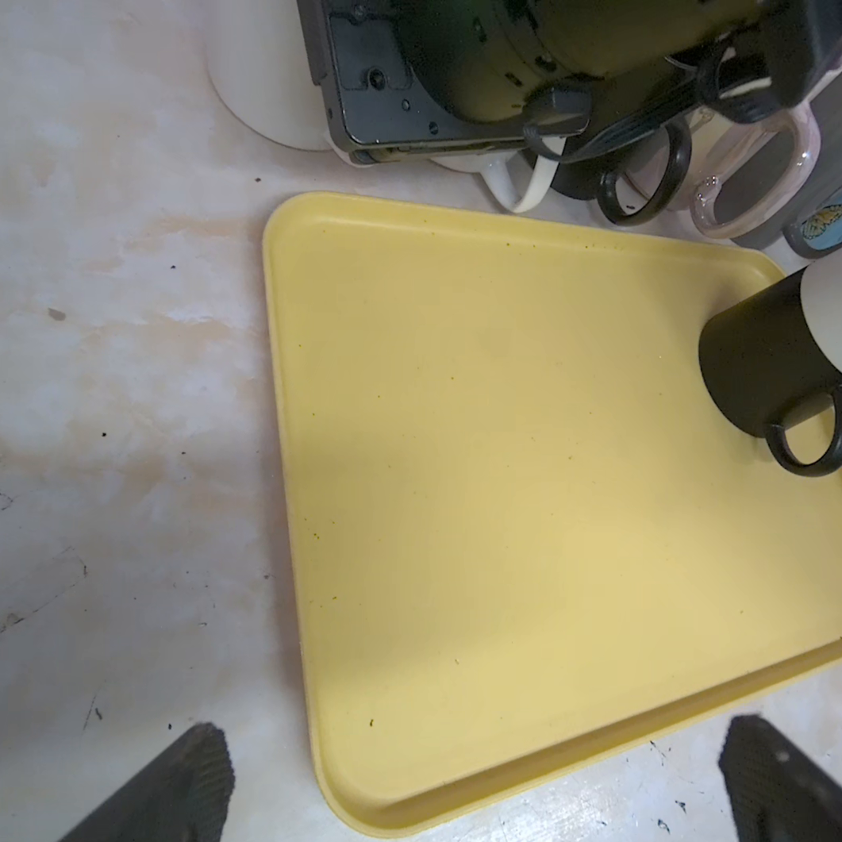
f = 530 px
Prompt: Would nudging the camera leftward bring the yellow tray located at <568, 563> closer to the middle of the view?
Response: no

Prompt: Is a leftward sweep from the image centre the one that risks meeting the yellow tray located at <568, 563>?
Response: no

